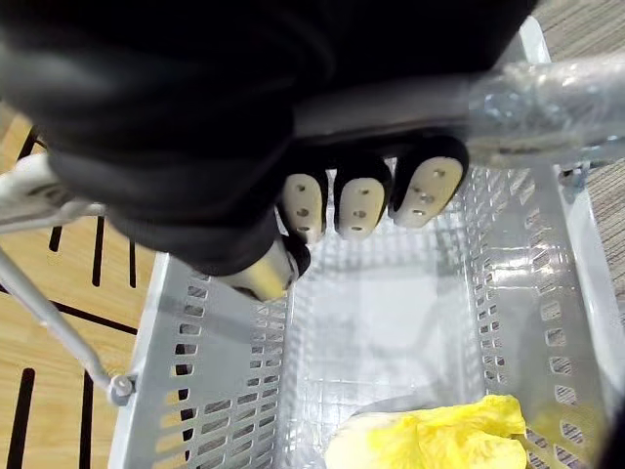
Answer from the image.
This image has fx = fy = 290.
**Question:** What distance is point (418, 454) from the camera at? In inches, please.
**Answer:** 8.4

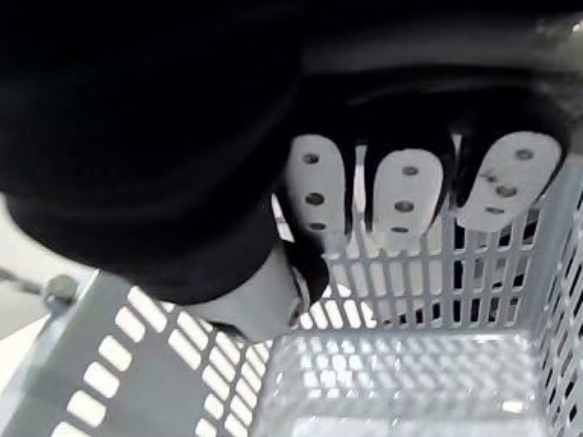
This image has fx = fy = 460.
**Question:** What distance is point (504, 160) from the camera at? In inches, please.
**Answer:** 3.1

